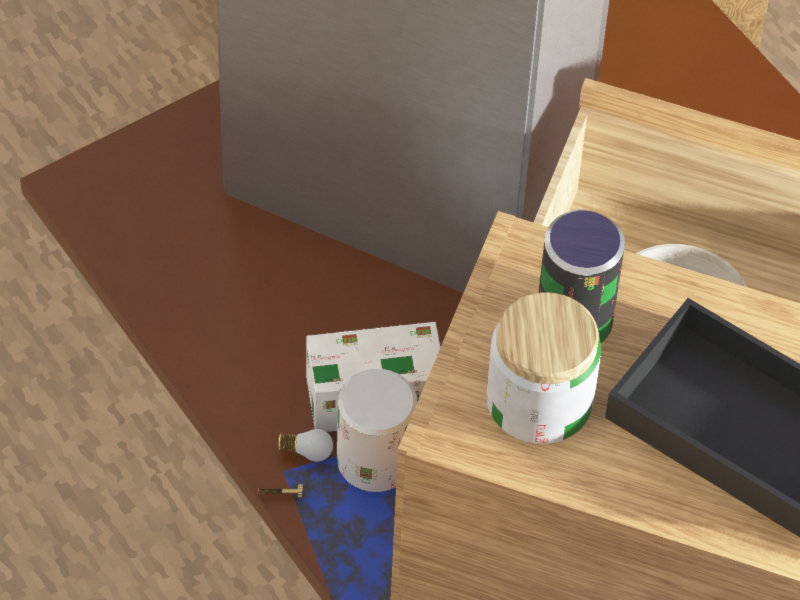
Input: distance camera the spot at pixel [352, 417]
Output: The depth is 271 cm.
Input: Does the bolt at pixel [284, 491] sit beyond the 100 cm mark from the camera?
Output: Yes
Input: How far away does the jar at pixel [543, 368] sit from the point where this was shot?
Output: Close to 235 cm.
Input: Please identify which of the can at pixel [584, 263] and the spot at pixel [361, 172] is nearest the camera.
Output: Looks like the can at pixel [584, 263].
Input: Compute the norm of the vector from the jar at pixel [543, 368] to the can at pixel [584, 263].
Output: Looks like 10 cm.
Input: What's the z-distance of the spot at pixel [352, 341] from the camera?
Output: 281 cm from the camera.
